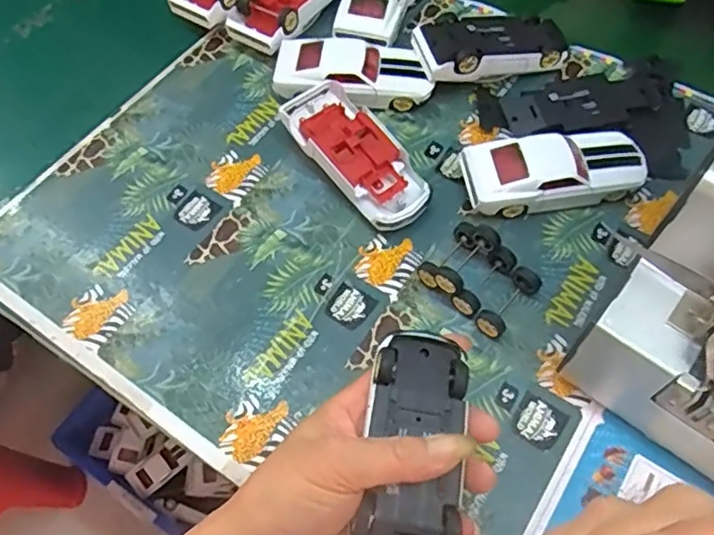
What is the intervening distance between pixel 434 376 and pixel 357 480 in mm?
75

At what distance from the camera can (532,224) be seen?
441 mm

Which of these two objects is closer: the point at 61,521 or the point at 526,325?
the point at 526,325

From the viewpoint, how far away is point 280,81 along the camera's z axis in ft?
1.600

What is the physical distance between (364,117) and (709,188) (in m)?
0.246

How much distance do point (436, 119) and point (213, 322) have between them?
242 mm

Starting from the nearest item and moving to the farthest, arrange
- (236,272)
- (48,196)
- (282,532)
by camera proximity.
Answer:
(282,532)
(236,272)
(48,196)

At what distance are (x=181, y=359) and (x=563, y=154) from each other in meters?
0.300

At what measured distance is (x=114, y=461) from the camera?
3.430 feet

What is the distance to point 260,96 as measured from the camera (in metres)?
0.510

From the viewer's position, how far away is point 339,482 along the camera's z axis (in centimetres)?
27.9

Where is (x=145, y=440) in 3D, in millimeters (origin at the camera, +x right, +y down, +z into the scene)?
(-371, 303, 1050)

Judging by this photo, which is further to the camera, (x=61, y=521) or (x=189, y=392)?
(x=61, y=521)

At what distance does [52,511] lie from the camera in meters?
0.994

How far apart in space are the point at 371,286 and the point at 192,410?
14.3 centimetres

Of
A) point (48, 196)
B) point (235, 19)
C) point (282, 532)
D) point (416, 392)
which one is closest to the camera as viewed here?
point (282, 532)

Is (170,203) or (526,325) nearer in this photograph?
(526,325)

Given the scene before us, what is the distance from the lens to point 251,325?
1.327 feet

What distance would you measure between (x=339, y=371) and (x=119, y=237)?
0.640 ft

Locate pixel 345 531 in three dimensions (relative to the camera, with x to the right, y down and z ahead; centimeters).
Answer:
(-0.6, 13.0, 29.5)

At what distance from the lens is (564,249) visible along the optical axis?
431 mm

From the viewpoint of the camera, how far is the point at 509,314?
40.5cm

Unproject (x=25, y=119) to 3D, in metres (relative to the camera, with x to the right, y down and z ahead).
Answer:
(-0.319, -0.143, 0.578)
